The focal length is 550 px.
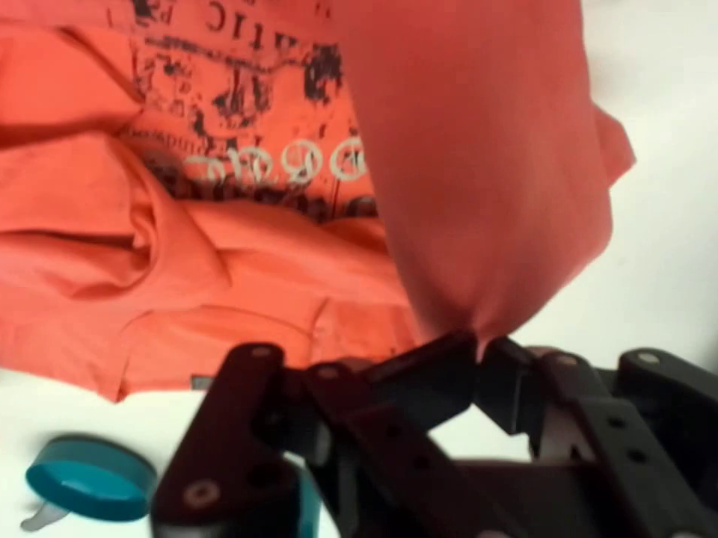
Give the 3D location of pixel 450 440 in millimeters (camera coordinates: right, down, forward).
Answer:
(15, 29, 93)

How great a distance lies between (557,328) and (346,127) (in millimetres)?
197

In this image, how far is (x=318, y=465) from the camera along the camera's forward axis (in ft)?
0.35

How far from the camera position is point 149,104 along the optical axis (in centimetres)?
27.4

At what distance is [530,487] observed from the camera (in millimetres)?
90

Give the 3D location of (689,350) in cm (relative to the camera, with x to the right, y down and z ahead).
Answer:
(22.1, 5.5, 37.0)

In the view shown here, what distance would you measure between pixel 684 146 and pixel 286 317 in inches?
9.98

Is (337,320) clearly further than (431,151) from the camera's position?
Yes

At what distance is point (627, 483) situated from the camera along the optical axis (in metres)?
0.08

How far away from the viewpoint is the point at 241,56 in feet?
0.81

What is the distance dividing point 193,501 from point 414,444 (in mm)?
37

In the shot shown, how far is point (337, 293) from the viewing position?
13.22 inches

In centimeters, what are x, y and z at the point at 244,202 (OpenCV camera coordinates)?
(-6.4, -3.7, 30.7)

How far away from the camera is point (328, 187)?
0.30 m

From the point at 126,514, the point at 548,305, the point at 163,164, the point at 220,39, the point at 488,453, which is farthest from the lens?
the point at 126,514

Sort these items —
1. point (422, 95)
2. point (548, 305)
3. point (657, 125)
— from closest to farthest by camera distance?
point (422, 95) → point (657, 125) → point (548, 305)

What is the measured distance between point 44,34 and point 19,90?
0.121 ft

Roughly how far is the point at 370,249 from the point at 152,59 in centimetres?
14.4

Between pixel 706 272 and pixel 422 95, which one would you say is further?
pixel 706 272

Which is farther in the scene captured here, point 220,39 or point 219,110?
point 219,110

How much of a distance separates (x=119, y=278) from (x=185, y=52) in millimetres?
148

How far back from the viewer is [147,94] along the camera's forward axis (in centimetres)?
27.1

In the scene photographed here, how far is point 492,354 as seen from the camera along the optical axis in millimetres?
137
